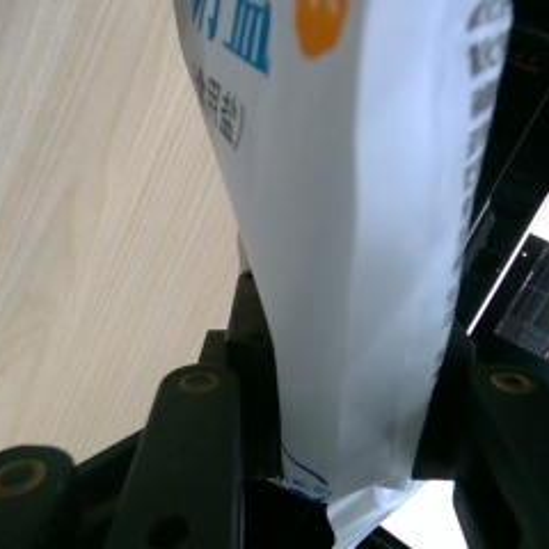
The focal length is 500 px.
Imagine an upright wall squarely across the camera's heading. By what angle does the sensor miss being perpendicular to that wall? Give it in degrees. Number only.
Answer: 71
